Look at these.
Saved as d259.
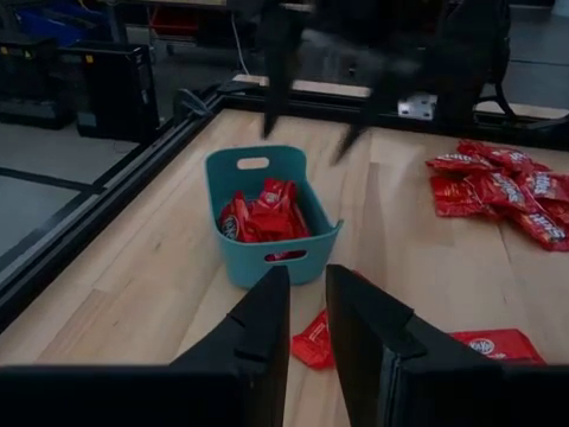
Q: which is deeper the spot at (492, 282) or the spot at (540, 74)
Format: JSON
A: {"answer": "spot at (540, 74)"}
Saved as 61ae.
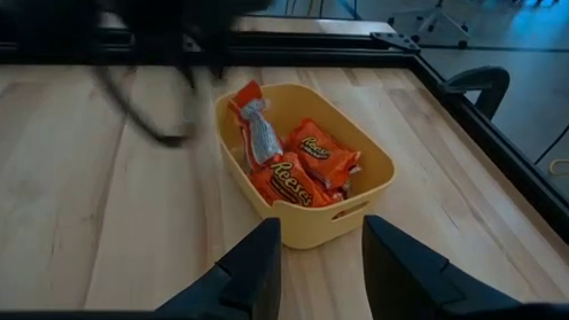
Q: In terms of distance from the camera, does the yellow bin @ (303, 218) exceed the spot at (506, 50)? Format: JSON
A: {"answer": false}
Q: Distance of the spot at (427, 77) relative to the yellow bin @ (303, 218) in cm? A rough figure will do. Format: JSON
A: {"answer_cm": 36}
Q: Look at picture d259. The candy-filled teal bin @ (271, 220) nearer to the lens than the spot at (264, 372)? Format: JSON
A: {"answer": false}
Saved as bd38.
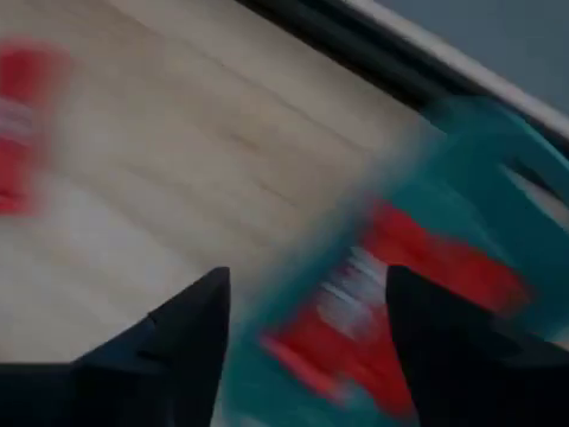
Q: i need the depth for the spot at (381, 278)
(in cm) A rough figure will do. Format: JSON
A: {"answer_cm": 20}
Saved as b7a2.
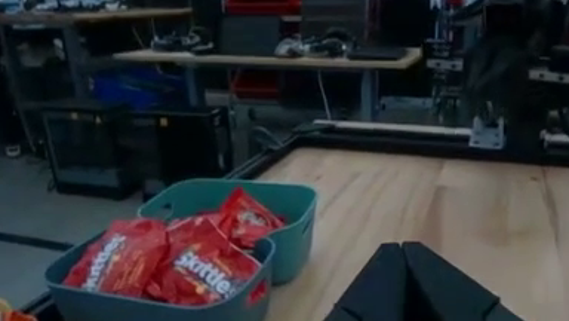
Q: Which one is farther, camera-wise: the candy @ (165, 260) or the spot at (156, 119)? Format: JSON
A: {"answer": "spot at (156, 119)"}
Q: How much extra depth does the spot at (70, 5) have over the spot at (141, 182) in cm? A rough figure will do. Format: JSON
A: {"answer_cm": 93}
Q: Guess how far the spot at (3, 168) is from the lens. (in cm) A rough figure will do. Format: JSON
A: {"answer_cm": 347}
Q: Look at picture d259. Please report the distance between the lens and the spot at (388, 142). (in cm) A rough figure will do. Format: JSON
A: {"answer_cm": 56}
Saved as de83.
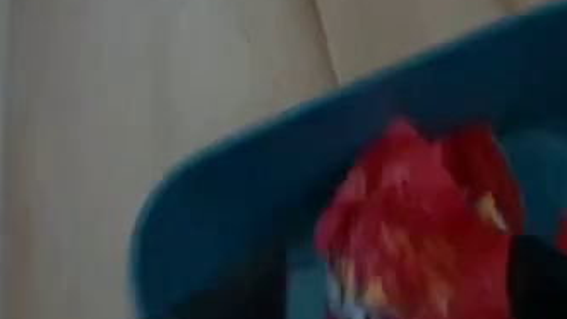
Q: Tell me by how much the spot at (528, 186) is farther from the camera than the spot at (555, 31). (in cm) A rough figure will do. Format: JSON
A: {"answer_cm": 3}
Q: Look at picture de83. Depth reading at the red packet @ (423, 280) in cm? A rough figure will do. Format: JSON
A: {"answer_cm": 14}
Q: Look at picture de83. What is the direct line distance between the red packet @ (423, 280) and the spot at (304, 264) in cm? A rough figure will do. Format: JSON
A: {"answer_cm": 6}
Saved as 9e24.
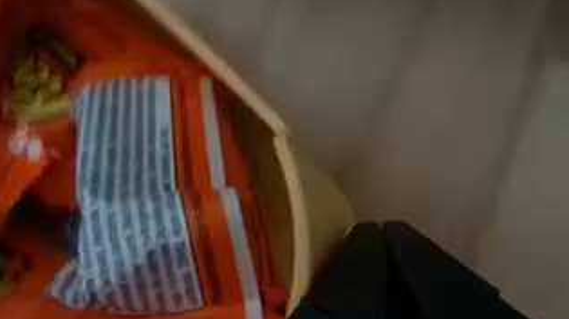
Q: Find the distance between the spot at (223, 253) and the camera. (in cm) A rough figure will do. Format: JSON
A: {"answer_cm": 12}
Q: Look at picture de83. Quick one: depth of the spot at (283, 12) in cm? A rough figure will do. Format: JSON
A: {"answer_cm": 24}
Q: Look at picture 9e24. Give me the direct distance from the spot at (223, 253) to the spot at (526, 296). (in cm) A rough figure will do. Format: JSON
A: {"answer_cm": 6}
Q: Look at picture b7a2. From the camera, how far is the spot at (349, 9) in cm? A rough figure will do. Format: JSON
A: {"answer_cm": 317}
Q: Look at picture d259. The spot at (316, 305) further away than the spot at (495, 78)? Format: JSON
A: {"answer": false}
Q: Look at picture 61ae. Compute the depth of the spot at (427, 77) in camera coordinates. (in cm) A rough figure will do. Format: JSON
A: {"answer_cm": 52}
